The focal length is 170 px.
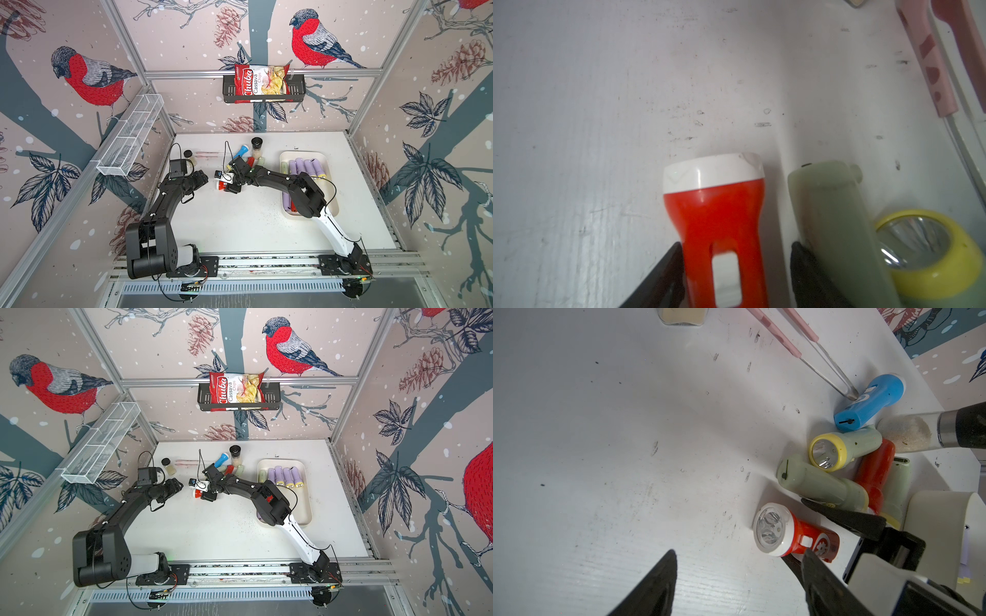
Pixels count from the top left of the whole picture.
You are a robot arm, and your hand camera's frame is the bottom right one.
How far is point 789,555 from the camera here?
0.18 meters

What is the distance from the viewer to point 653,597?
2.73 inches

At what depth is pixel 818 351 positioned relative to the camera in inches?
9.72

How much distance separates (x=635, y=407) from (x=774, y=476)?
0.527ft

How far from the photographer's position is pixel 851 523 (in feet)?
0.56

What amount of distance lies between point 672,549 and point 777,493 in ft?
0.42

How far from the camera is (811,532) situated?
190 millimetres

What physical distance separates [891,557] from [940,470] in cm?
46.8

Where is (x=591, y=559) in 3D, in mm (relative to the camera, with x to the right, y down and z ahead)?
(-116, 74, 136)

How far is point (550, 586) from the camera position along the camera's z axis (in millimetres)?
126

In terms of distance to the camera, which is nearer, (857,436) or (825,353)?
(857,436)

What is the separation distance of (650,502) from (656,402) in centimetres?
8.4

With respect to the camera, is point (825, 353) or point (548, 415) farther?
point (825, 353)

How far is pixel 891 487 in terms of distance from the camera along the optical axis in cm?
27.7

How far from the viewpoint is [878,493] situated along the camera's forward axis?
24.0 cm

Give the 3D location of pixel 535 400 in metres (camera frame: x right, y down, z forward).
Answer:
(-0.145, -0.038, 0.123)

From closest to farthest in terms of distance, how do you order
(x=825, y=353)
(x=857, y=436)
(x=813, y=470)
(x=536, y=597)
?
1. (x=536, y=597)
2. (x=813, y=470)
3. (x=857, y=436)
4. (x=825, y=353)
